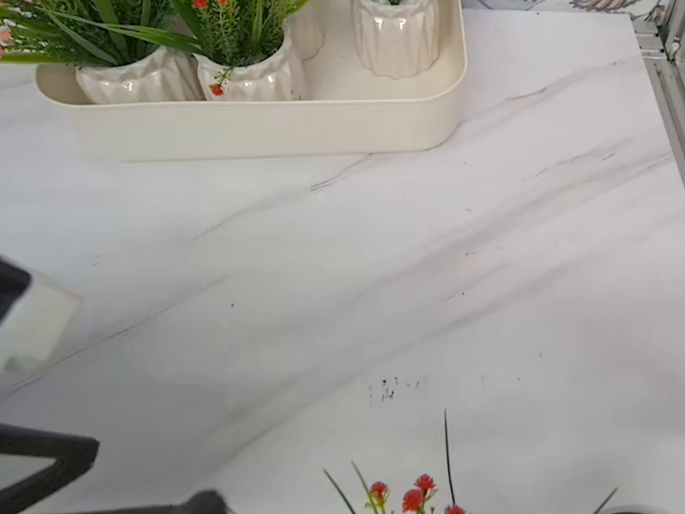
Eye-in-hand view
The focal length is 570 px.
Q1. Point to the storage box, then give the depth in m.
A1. (275,130), 0.535 m

